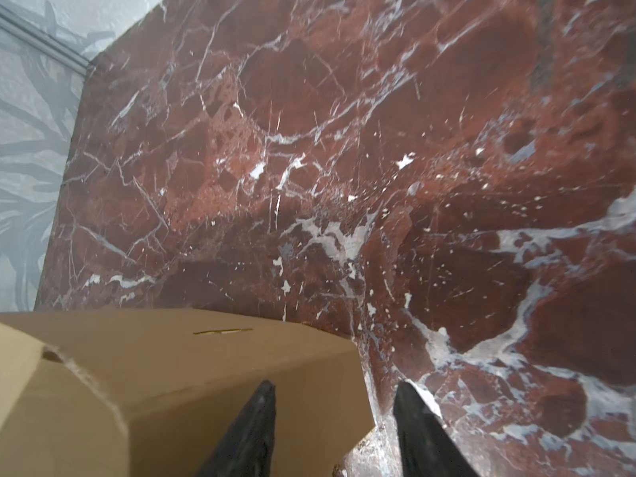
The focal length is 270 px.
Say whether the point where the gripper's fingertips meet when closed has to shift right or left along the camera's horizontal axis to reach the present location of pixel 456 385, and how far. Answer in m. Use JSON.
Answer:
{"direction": "right", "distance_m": 0.084}

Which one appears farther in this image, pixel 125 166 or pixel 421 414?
pixel 125 166

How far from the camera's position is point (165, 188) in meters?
0.380

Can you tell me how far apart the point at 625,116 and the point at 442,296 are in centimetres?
14.2

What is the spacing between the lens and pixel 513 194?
0.168 metres

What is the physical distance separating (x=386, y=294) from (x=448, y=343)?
5.0 cm

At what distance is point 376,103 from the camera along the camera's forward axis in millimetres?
233

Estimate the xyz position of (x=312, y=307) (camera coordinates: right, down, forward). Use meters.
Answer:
(-0.004, 0.054, 0.228)

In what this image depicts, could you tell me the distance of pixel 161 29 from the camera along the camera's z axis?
48.1 centimetres

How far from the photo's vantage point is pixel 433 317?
0.179m

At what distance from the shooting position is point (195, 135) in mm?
367

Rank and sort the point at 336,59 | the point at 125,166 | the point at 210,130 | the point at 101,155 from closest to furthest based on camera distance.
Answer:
the point at 336,59 → the point at 210,130 → the point at 125,166 → the point at 101,155

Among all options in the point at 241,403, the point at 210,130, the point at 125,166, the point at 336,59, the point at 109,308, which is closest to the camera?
the point at 241,403

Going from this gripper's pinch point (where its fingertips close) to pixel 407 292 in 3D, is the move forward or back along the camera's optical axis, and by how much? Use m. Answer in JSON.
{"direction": "forward", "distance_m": 0.097}

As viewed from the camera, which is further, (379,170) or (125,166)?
(125,166)

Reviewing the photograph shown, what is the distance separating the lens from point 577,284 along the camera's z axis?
0.472ft

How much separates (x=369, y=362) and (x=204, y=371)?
12.6cm

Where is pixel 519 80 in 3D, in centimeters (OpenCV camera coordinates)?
(13.9, -10.2, 17.8)

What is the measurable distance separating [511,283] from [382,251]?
0.279 ft

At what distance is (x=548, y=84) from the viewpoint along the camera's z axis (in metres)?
0.169

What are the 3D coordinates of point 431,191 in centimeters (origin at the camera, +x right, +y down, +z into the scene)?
(8.4, -3.3, 19.5)

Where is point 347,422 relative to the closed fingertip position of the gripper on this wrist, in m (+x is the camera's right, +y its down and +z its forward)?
(0.015, 0.053, 0.068)

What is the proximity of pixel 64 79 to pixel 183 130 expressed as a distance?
546 mm

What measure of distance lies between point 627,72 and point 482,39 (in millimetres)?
89

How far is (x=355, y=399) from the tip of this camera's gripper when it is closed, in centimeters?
9.5

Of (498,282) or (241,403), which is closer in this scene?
(241,403)

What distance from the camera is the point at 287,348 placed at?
0.155 m
